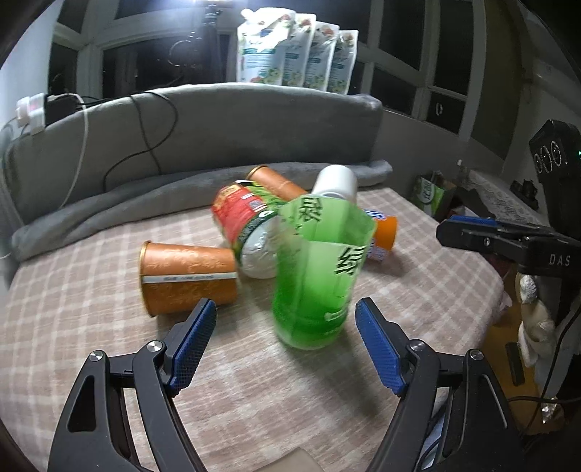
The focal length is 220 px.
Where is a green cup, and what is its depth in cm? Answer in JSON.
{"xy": [319, 291], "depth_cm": 13.1}
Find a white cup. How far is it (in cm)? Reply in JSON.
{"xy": [336, 180], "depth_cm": 30.7}
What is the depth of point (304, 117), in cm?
37.3
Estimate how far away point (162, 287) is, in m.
0.155
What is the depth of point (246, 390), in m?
0.144
